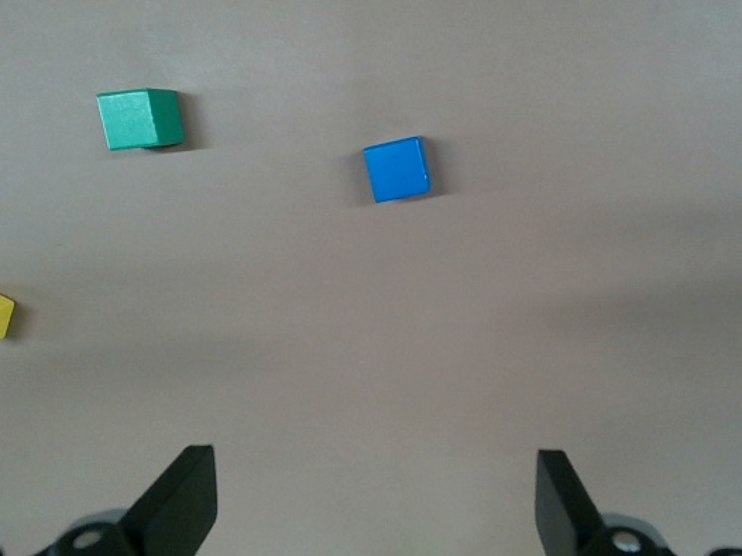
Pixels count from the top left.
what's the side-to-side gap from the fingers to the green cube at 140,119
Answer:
Left 0.233m.
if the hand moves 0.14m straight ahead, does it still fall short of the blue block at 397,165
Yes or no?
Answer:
Yes.
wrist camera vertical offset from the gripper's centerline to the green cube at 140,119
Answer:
Up 0.150m.
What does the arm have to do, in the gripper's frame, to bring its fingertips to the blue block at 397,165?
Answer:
Left 0.005m, up 0.108m, forward 0.332m.
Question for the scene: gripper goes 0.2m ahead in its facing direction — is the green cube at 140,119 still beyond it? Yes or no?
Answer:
Yes.
